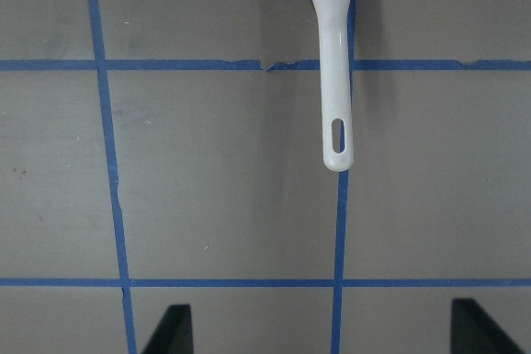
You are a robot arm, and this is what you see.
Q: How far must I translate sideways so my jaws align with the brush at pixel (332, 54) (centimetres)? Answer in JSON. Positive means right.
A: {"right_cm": 2.2}
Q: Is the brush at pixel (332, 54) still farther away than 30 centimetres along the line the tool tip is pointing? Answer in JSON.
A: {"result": false}
